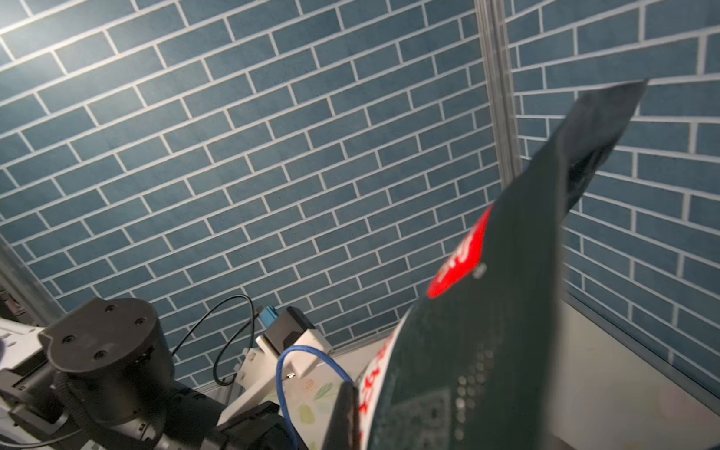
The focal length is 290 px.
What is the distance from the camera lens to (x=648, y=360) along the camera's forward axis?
0.469 m

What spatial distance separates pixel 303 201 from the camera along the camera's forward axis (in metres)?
0.609

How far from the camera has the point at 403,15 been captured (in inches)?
21.07

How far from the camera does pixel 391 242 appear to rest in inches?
26.53

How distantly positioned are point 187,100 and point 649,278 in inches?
31.11

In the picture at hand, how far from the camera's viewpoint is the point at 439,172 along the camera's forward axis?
64.2cm

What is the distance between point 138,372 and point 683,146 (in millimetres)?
569

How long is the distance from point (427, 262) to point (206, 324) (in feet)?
1.751

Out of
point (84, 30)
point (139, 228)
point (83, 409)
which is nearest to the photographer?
point (83, 409)

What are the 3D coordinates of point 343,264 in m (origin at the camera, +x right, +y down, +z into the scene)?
(-0.038, 0.086, 0.671)

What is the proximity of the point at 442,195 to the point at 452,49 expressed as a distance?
0.270 metres

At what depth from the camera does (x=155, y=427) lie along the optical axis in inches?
7.81

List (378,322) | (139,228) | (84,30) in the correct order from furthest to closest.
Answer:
(378,322), (139,228), (84,30)

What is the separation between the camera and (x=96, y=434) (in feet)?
0.658

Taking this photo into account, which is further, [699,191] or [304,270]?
[304,270]

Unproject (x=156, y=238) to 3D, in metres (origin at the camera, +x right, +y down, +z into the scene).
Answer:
(-0.415, 0.025, 0.582)

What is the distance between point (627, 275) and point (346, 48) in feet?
1.929

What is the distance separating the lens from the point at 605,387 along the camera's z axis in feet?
1.489

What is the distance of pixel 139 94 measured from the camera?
0.498 m

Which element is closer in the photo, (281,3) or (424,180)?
(281,3)

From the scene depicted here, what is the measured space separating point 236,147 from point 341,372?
1.525 feet

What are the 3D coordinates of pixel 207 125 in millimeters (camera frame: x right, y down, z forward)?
(-283, -171, 533)

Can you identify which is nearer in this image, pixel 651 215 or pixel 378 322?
pixel 651 215
